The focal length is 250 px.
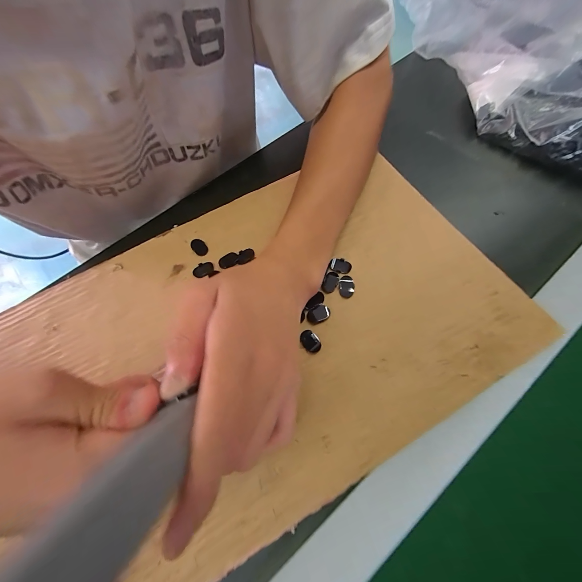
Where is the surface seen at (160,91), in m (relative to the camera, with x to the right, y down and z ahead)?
(-0.105, -0.161, 0.206)

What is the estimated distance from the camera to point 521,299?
0.704 ft

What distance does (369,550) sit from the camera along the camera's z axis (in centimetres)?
16.9

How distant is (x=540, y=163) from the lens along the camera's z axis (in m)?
0.265

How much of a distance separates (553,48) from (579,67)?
0.059m

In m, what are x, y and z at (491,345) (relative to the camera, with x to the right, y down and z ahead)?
(0.161, 0.043, 0.204)

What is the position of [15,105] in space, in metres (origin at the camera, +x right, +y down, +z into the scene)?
(-0.162, -0.110, 0.150)

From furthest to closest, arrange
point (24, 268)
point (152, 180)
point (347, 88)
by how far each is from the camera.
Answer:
point (24, 268) > point (152, 180) > point (347, 88)

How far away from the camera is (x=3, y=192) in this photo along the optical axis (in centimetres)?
19.0

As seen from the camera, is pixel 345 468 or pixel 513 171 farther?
pixel 513 171

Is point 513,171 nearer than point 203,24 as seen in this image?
No

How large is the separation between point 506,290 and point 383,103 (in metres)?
0.202

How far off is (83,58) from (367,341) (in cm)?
26.6

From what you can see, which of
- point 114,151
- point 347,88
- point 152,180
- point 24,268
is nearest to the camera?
point 114,151

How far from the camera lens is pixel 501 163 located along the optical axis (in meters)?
0.287

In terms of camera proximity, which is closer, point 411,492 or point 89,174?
point 411,492

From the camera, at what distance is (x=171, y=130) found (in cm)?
22.9

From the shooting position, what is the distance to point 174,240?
26.1 cm

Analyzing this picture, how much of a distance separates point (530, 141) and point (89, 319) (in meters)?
0.466

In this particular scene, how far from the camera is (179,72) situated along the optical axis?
19.8 cm

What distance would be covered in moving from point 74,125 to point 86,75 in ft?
0.105

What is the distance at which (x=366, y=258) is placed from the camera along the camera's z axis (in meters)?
0.252

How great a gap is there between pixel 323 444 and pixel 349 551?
0.068m
